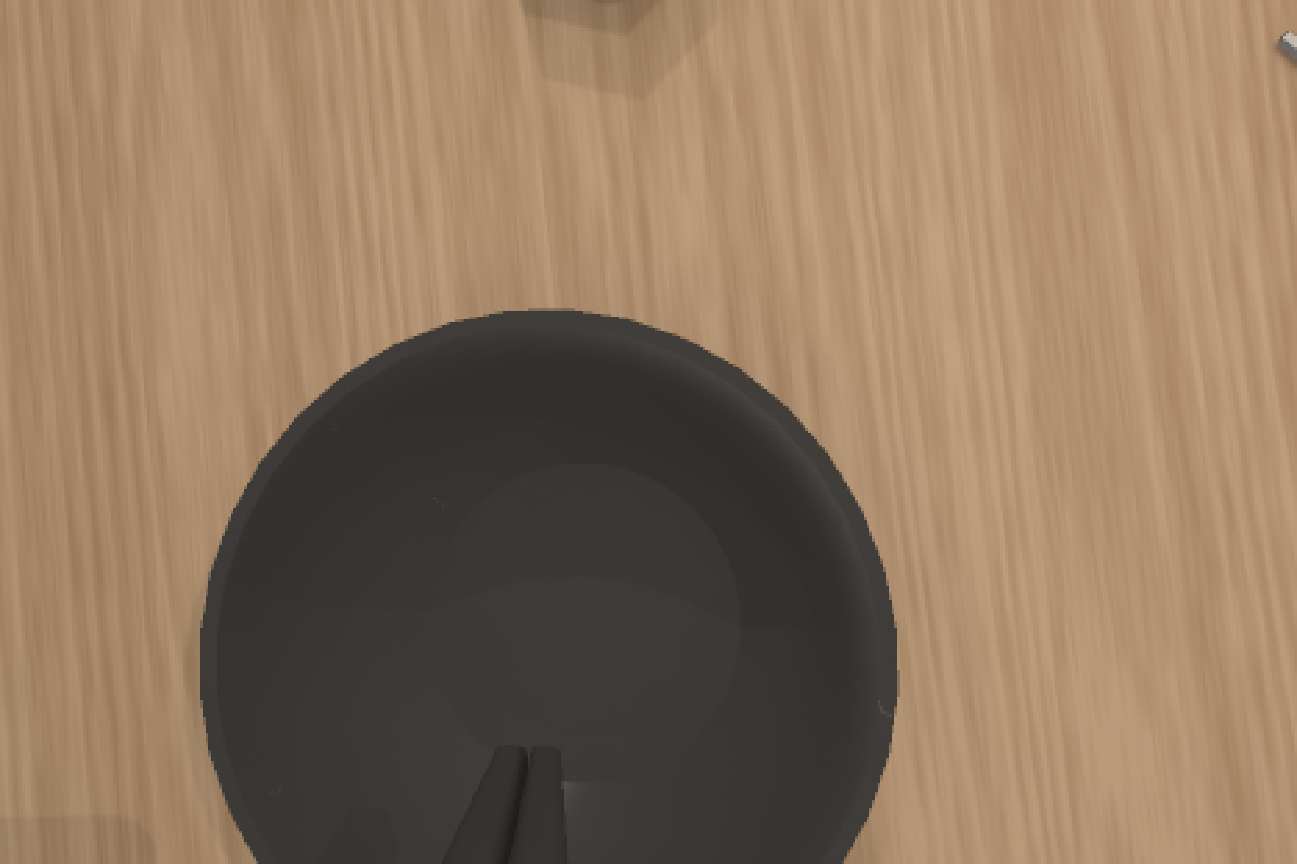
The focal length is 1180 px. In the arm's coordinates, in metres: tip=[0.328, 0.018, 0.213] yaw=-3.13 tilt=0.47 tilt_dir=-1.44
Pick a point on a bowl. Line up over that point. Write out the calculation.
Bowl: at (567, 615)
Spot straight below the gripper: (661, 595)
Offset right in the image ~ -0.019 m
Offset up in the image ~ -0.005 m
Image right, in the arm's axes = (cos(yaw), sin(yaw)) = (cos(-3.13), sin(-3.13)) = (-1.000, -0.012)
Image up, in the arm's axes = (-sin(yaw), cos(yaw)) = (0.012, -1.000)
Move = offset right * image right + offset up * image up = -0.019 * (-1.000, -0.012) + (-0.005) * (0.012, -1.000) = (0.019, 0.005) m
New position = tip + move = (0.328, 0.018) + (0.019, 0.005) = (0.347, 0.023) m
Distance to move = sqrt(0.019**2 + 0.005**2) = 0.01965 m
Lined up to begin with (within 0.02 m)? 0.01965 < 0.02, so yes
